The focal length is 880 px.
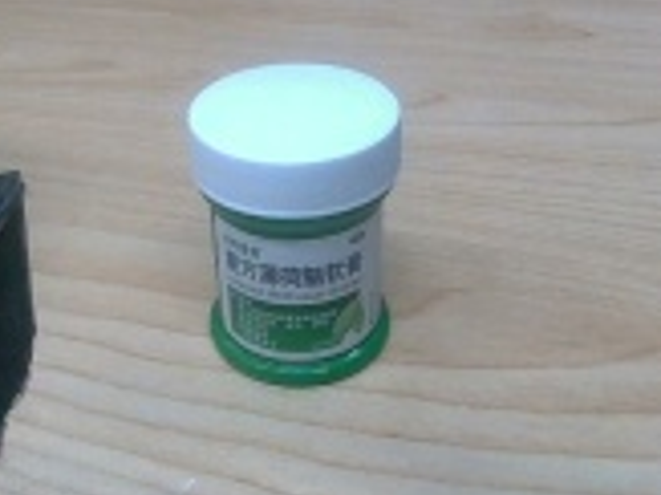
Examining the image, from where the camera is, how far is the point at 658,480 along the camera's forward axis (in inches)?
6.55

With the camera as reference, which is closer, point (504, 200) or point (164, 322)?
point (164, 322)

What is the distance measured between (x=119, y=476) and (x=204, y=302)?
0.169ft

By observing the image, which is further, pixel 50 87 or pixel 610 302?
pixel 50 87

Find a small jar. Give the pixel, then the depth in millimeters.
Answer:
[298, 225], 161 millimeters

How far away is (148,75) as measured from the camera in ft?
0.997

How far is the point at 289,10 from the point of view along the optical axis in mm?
351

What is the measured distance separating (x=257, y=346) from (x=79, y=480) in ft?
0.143

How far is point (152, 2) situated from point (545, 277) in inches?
8.71

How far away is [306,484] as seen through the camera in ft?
0.541

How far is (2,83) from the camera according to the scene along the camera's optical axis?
30.0cm

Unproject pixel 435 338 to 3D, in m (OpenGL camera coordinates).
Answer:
(0.023, -0.020, -0.197)

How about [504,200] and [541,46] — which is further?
[541,46]

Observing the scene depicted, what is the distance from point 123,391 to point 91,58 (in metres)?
0.172

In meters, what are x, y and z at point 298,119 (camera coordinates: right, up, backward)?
(-0.006, 0.024, -0.165)

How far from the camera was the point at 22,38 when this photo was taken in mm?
330

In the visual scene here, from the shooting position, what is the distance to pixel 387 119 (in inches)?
6.49

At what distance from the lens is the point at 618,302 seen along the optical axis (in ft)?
0.682
